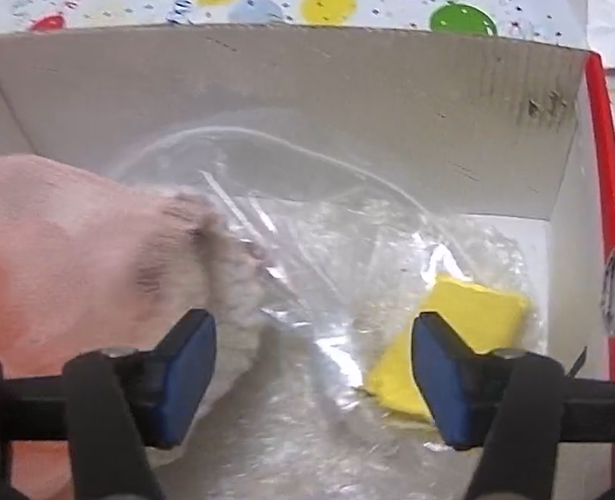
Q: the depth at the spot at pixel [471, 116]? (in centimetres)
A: 25.5 cm, roughly.
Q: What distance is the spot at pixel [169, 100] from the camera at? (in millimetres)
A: Somewhere near 281 mm.
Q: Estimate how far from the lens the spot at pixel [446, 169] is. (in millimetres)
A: Estimated at 284 mm.
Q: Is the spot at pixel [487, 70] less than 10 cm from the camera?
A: nope
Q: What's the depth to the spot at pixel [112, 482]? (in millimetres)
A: Maybe 64 mm.
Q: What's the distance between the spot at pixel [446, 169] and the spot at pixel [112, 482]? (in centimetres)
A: About 24.2 cm, straight-line.
